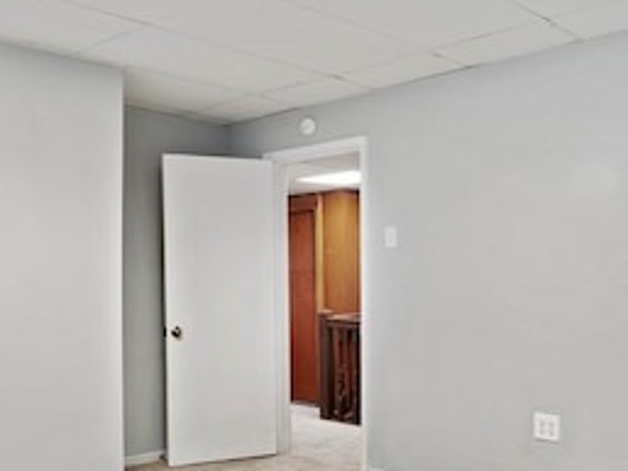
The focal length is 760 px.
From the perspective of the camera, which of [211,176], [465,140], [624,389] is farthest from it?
[211,176]

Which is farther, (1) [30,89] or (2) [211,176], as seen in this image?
(2) [211,176]

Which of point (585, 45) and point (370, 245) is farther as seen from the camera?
point (370, 245)

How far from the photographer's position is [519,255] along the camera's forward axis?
4042 mm

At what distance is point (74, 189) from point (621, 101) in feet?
8.84

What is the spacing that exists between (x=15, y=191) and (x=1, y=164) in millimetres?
142

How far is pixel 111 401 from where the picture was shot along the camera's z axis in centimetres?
393

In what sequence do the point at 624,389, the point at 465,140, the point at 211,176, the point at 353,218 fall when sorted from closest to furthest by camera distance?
the point at 624,389, the point at 465,140, the point at 211,176, the point at 353,218

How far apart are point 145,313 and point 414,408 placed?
1861mm

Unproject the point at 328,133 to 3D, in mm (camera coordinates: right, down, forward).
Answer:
(77, -635, 4944)

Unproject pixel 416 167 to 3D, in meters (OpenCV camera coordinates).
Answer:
(0.58, -0.38, 4.49)

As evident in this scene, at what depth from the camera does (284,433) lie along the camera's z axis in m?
5.25

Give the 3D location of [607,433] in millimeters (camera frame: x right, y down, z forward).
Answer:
(1394, 961, 3656)

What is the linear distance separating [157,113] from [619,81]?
2.85 meters

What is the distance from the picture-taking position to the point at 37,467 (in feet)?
11.8

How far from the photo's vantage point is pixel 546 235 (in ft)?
13.0

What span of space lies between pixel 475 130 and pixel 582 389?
1476mm

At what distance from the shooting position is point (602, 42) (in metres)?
3.80

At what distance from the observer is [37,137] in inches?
147

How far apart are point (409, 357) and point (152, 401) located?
1747 mm

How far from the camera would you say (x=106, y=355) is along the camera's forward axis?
3921 mm

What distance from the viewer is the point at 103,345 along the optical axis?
3914mm
